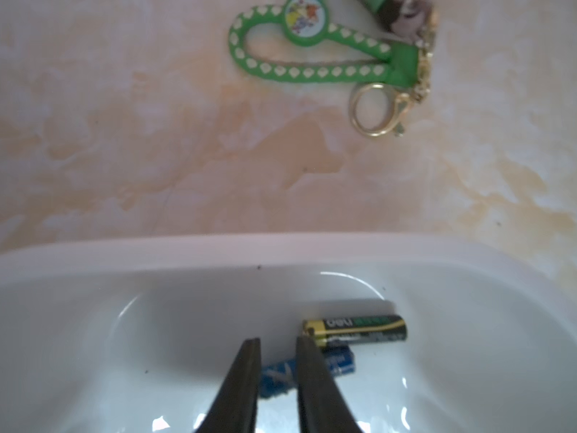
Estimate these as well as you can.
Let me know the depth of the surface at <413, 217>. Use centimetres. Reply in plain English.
The range from the camera to the surface at <413, 217> is 12.1 cm.

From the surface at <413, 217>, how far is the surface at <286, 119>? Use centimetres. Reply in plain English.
As the crow flies, the surface at <413, 217> to the surface at <286, 119> is 7.6 cm.

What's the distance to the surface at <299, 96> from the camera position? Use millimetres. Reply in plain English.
The distance between the lens and the surface at <299, 96> is 116 mm.

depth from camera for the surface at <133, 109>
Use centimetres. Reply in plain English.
In this image, the depth of the surface at <133, 109> is roughly 10.7 cm.

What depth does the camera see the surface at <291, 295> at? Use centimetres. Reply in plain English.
Measured from the camera, the surface at <291, 295> is 10.8 cm away.

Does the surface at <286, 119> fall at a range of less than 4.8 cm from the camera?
No

